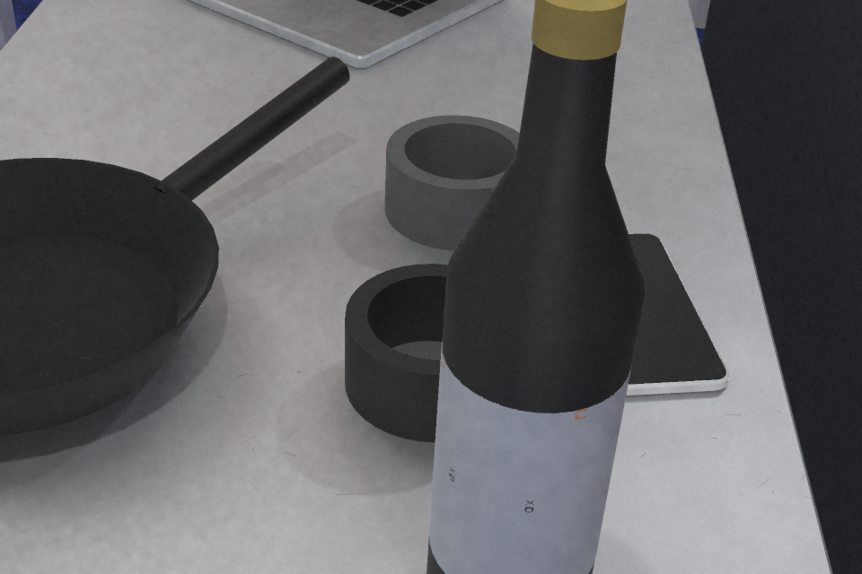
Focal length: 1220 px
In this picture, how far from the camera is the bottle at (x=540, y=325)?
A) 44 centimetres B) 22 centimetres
A) 44 centimetres
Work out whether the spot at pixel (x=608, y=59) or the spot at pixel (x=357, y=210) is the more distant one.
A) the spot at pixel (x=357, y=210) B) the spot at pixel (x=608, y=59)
A) the spot at pixel (x=357, y=210)
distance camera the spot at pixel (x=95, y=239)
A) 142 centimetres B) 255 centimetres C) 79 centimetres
C) 79 centimetres
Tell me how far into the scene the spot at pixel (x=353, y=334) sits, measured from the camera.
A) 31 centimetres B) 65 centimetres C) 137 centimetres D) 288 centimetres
B) 65 centimetres
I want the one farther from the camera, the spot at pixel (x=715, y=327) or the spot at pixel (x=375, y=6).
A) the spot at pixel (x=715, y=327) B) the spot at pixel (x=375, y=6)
B) the spot at pixel (x=375, y=6)
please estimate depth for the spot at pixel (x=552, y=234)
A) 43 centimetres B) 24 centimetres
A) 43 centimetres
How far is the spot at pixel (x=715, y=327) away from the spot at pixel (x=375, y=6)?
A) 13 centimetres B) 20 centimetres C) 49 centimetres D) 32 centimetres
C) 49 centimetres
